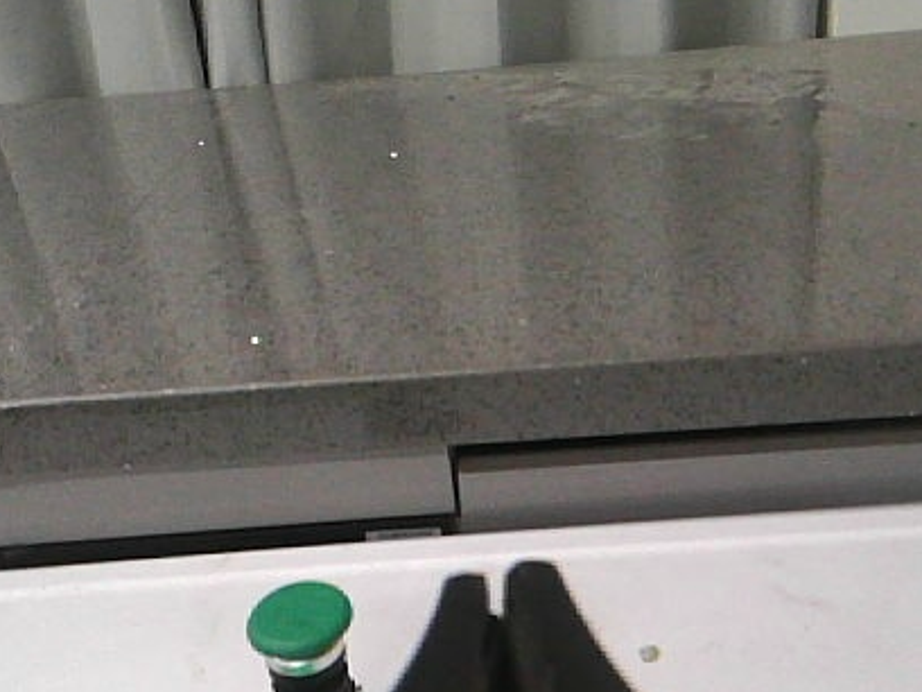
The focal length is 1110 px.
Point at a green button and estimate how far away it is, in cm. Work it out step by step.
Pixel: (299, 623)
Opposite edges: (249, 620), (351, 620)
Size in the image = 351 - 249 = 102 px
Real size ≈ 3.7 cm
Distance from the camera = focal length × real size / size in the image = 1110 × 3.7 / 102 = 40.3 cm
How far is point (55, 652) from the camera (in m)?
0.514
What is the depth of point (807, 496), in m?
0.565
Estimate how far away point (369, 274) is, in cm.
63.4
